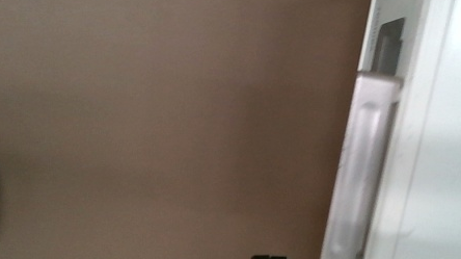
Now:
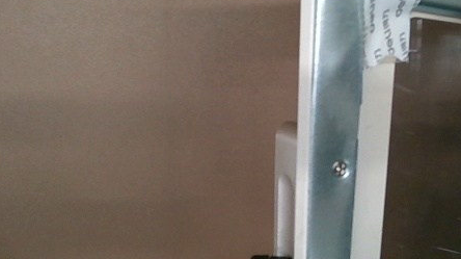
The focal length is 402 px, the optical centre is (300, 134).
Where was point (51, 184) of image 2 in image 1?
[65, 87]
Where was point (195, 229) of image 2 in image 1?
[161, 130]
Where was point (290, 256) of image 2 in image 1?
on the gripper
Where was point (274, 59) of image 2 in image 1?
[228, 25]
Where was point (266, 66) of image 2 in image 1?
[223, 28]
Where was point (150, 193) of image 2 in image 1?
[134, 102]
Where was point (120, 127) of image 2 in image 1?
[121, 54]
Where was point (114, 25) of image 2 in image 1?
out of view
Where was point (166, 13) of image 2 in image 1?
out of view
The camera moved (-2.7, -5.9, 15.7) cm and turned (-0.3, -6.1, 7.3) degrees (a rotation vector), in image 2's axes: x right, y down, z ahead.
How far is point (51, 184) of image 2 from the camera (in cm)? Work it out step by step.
Same point in image 1: (65, 87)
Lens distortion: small
Without the rotation = (65, 87) rotated by (0.3, 6.1, -7.3) degrees = (115, 113)
Parallax in y = 113 - 184 = -71 px
Pixels from centre = 113 - 134 = -21 px
Depth = (focal length * move down - pixels from centre * move ahead) / parallax = (402 * (-5.9) - (-21) * 15.7) / (-71) = (-2371.8 - (-329.7)) / (-71) = -2042.1 / (-71) = 28.8 cm
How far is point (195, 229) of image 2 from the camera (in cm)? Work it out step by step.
Same point in image 1: (161, 130)
Lens distortion: small
Without the rotation = (161, 130) rotated by (0.3, 6.1, -7.3) degrees = (208, 143)
Parallax in y = 143 - 229 = -86 px
Pixels from centre = 143 - 134 = 9 px
Depth = (focal length * move down - pixels from centre * move ahead) / parallax = (402 * (-5.9) - 9 * 15.7) / (-86) = (-2371.8 - 141.3) / (-86) = -2513.1 / (-86) = 29.2 cm
